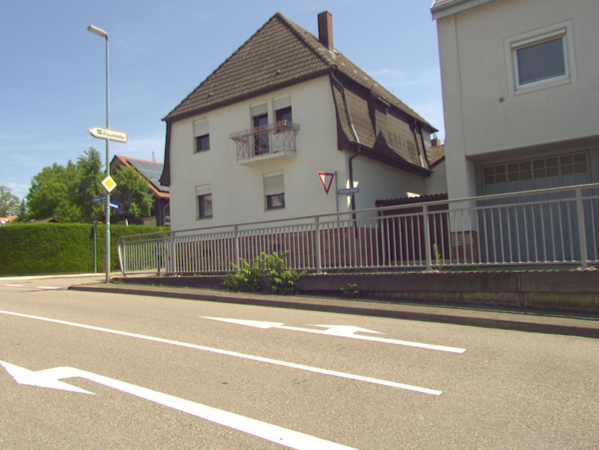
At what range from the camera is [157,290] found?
43.8 ft

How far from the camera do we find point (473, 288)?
8.89 meters

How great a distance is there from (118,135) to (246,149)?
5.27m

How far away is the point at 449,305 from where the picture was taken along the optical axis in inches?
363

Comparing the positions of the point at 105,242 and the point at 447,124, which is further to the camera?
the point at 105,242

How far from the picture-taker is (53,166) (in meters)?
76.4

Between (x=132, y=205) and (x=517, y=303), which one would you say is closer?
(x=517, y=303)

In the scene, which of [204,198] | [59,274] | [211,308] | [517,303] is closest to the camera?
[517,303]

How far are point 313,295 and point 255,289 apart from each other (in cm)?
159

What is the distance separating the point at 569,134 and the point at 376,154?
6.32 m

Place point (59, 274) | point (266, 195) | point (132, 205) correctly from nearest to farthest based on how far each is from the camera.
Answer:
point (266, 195), point (59, 274), point (132, 205)

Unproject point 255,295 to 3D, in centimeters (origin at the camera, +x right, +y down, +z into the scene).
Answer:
(-106, 164, 1166)

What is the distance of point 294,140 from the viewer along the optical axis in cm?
1814

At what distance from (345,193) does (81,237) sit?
18981 mm

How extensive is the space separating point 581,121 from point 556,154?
1.76 metres

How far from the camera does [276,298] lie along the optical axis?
11.0 meters

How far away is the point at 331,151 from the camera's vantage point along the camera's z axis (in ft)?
56.9

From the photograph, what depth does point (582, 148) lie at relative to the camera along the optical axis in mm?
14761

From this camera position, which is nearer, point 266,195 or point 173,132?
point 266,195

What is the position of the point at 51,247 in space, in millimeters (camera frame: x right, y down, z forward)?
(-14329, 1273, 27150)

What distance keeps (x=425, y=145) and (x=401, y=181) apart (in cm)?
493

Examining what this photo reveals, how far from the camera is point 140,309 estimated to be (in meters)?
10.5

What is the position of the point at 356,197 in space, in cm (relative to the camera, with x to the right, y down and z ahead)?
(199, -92, 1758)
